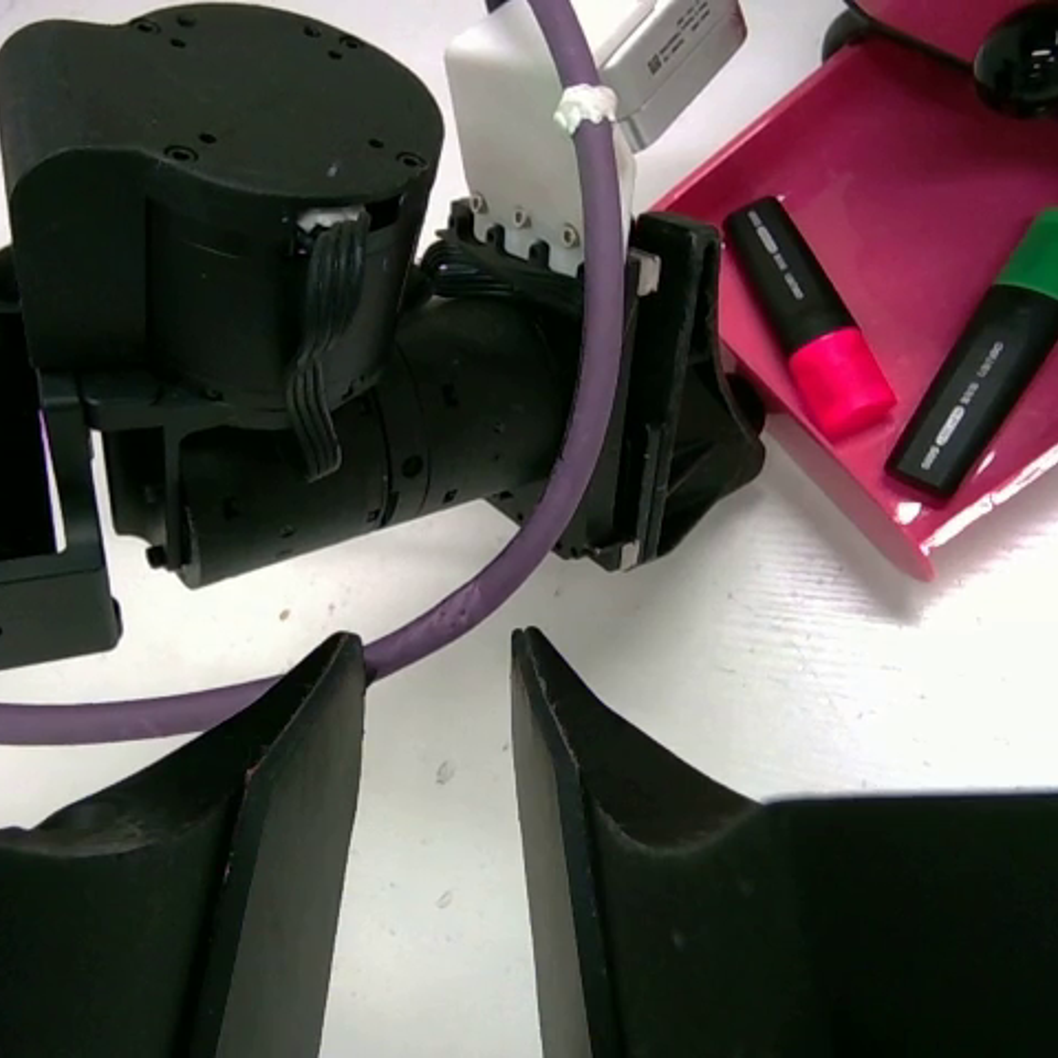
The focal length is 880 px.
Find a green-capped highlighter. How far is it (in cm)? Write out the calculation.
Location: (1028, 307)
Opposite edges: (968, 327), (1034, 371)
Apparent span = sqrt((1034 - 968)^2 + (371 - 327)^2) = 79 px
Physical span: about 2.5 cm
Distance = focal length * physical span / apparent span = 880 * 2.5 / 79 = 27.8 cm
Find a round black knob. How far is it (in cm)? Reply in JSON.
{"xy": [1032, 65], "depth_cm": 24.0}
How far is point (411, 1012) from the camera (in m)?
0.313
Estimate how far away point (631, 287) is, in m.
0.209
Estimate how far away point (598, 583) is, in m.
0.342
